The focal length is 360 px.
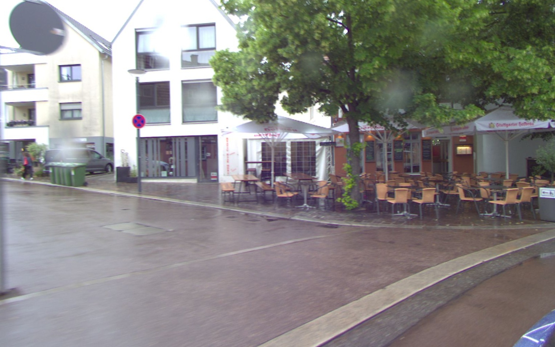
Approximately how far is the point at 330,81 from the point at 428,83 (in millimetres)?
2552

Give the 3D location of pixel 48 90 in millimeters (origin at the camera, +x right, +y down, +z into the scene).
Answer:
(-17661, -6136, 25984)

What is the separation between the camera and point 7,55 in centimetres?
347

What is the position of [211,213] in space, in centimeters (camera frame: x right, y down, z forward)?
(-182, 104, 972)

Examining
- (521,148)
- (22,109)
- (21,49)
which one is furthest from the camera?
(22,109)

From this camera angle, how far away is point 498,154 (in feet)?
76.0

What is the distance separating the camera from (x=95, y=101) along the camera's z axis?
85.0 feet

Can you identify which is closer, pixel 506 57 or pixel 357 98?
pixel 506 57

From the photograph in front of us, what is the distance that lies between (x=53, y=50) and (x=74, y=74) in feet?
102

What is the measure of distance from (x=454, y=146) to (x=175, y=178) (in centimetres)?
1373

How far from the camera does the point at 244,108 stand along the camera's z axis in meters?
11.0

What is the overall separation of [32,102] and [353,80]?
28.6 meters

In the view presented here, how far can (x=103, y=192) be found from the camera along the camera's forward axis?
14427mm

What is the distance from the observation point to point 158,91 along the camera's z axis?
22.7 m

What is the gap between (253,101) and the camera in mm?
10912

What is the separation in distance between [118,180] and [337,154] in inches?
440

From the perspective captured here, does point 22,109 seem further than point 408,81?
Yes

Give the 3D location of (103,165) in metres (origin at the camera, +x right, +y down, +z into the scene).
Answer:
(-11.93, -0.51, 23.70)

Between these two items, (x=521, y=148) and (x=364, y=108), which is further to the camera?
(x=521, y=148)

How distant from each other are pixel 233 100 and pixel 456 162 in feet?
39.4

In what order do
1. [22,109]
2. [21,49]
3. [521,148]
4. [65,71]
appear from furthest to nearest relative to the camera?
1. [22,109]
2. [65,71]
3. [521,148]
4. [21,49]

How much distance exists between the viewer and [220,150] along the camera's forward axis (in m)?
18.2

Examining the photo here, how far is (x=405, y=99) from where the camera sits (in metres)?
9.60
